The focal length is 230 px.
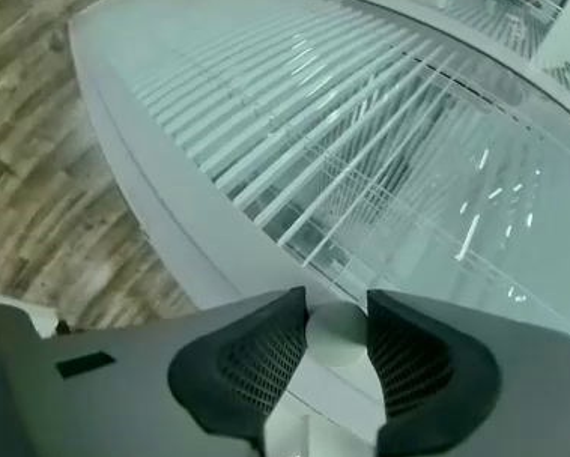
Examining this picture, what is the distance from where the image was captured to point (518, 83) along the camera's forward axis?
0.181 metres

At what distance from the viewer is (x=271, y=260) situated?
0.133 meters

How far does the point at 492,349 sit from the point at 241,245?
126 mm

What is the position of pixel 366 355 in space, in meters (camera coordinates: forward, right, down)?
(0.110, 0.039, 0.068)

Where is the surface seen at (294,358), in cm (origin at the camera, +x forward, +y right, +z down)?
(11.3, 0.3, 6.6)

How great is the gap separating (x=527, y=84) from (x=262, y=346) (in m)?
0.454

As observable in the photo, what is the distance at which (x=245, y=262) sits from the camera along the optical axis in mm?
134

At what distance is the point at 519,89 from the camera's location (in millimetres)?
180

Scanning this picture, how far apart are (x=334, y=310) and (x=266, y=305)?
0.035 m

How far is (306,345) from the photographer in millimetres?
118

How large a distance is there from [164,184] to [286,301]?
0.123 meters

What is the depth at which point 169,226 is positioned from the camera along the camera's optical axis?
0.485 feet

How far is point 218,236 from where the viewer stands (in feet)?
0.468

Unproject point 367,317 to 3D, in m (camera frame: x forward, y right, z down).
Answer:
(0.109, 0.039, 0.046)

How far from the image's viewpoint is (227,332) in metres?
0.077

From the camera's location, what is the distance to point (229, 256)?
0.136 m

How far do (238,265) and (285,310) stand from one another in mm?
44
